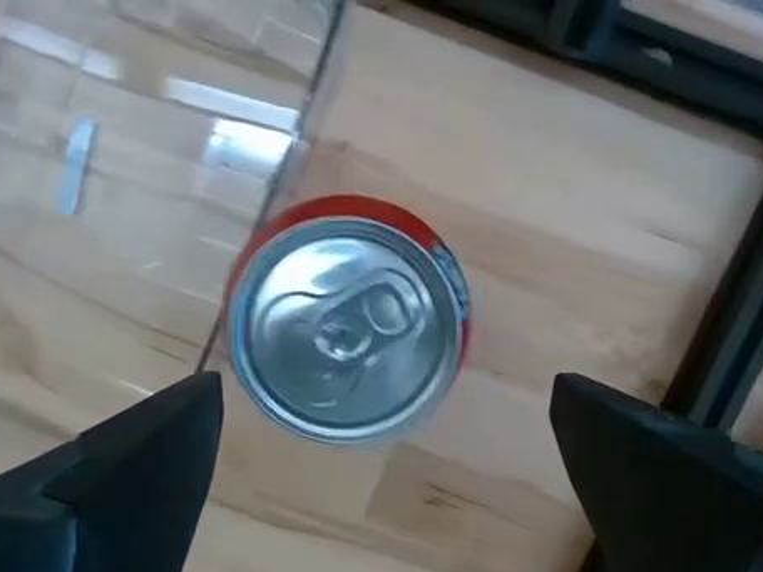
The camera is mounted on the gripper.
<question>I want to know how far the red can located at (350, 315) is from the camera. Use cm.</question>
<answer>roughly 13.5 cm</answer>
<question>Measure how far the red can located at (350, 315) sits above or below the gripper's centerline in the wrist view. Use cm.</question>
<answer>0.6 cm up</answer>
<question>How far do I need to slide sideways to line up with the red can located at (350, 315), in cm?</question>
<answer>0.7 cm to the left</answer>
